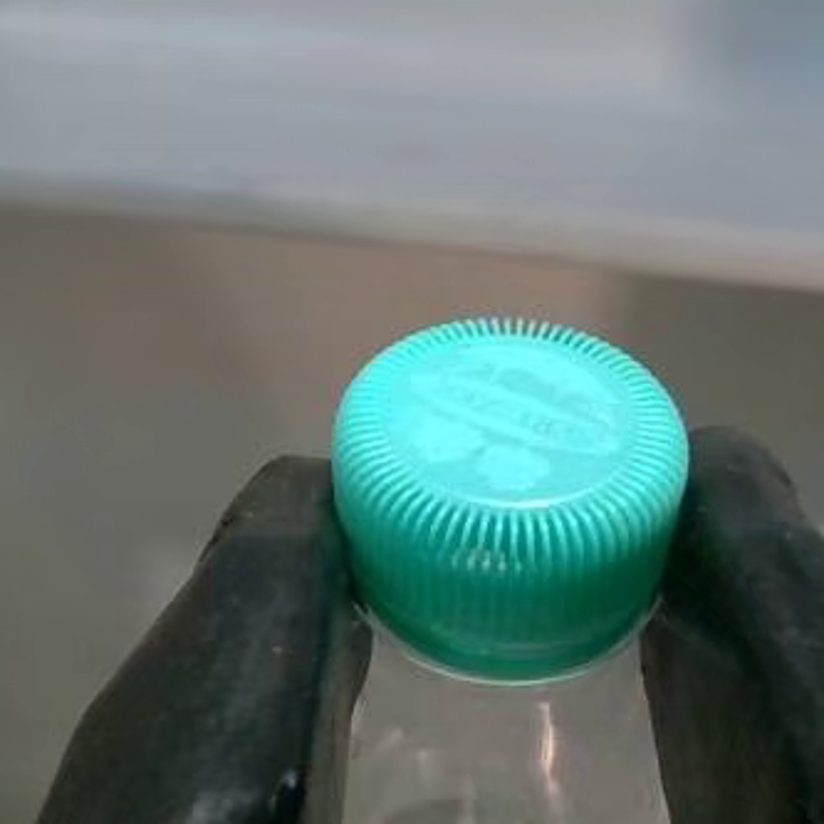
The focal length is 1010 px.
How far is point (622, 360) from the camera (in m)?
0.09
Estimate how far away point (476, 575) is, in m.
0.08
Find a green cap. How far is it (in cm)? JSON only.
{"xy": [510, 456], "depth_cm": 8.1}
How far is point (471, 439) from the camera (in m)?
0.08
